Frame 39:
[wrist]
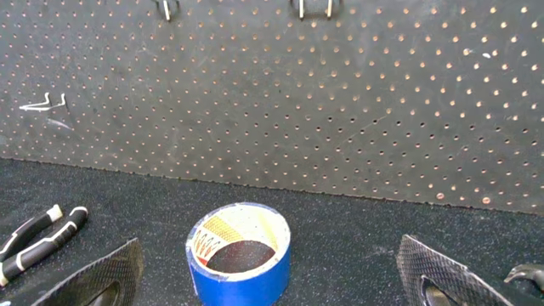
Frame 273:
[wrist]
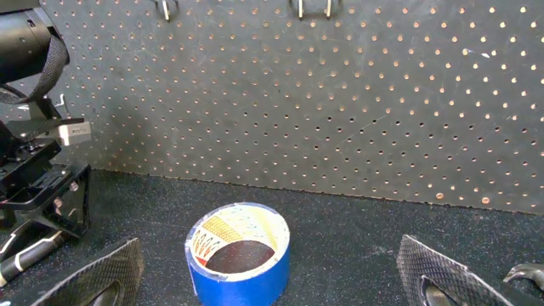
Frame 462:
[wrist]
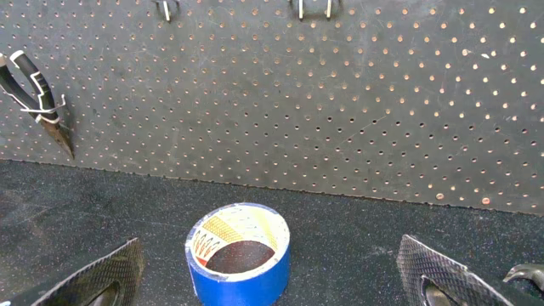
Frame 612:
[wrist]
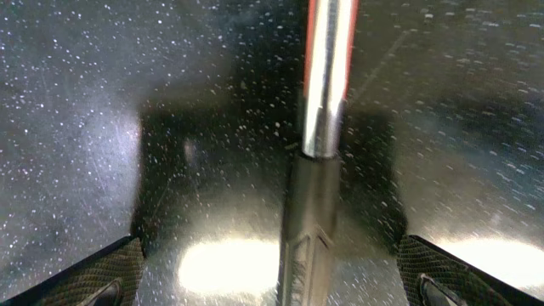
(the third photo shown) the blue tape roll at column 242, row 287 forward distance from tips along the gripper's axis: 5.1 centimetres
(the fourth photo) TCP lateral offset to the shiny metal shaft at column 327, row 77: right 1.4 centimetres
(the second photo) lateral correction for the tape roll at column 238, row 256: left 4.1 centimetres
